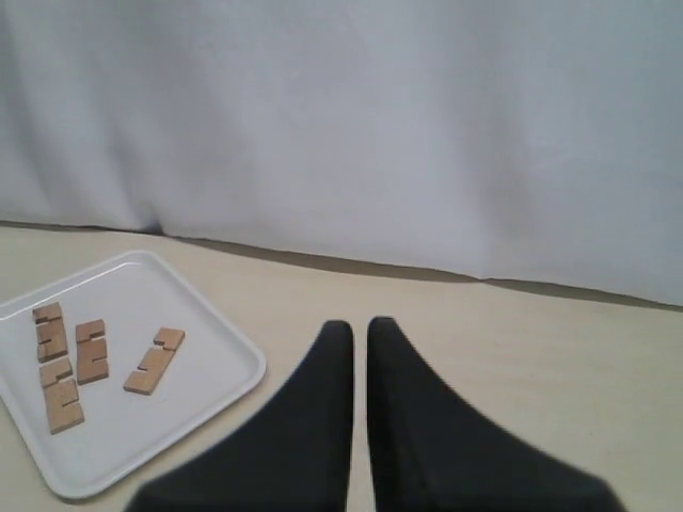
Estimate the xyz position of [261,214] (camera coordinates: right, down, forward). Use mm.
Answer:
(-92, -23, 617)

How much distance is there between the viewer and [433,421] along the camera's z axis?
7.3 centimetres

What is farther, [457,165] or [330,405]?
[457,165]

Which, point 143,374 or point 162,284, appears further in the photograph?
point 162,284

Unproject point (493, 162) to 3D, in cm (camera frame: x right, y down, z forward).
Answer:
(15.8, -7.4, 54.5)

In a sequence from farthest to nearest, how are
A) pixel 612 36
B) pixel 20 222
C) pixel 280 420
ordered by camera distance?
1. pixel 20 222
2. pixel 612 36
3. pixel 280 420

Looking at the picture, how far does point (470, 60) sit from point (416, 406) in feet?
1.531

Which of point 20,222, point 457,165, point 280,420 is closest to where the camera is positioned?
point 280,420

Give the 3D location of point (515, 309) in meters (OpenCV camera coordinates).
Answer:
(0.197, 0.084, 0.592)

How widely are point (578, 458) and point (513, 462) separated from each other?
0.456 metres

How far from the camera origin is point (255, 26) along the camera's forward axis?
1.639 ft

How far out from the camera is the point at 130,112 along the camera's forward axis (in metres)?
0.585

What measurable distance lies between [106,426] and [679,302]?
606 millimetres

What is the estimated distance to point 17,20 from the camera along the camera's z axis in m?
0.537

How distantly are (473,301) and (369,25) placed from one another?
317 millimetres

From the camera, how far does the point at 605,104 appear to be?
0.494m

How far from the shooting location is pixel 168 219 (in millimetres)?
662

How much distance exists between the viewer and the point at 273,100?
21.18 inches

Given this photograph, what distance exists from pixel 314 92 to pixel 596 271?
368 mm

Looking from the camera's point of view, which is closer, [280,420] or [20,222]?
[280,420]

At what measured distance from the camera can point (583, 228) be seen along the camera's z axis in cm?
56.6

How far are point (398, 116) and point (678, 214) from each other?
303mm

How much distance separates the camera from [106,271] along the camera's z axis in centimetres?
61.9
